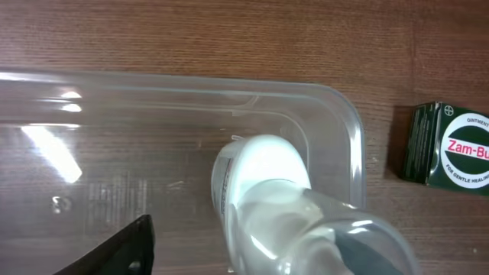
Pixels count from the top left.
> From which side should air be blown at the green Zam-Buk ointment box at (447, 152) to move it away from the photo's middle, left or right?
Left
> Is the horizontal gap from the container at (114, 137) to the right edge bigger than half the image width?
Yes
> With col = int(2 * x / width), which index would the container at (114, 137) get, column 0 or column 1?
Column 0
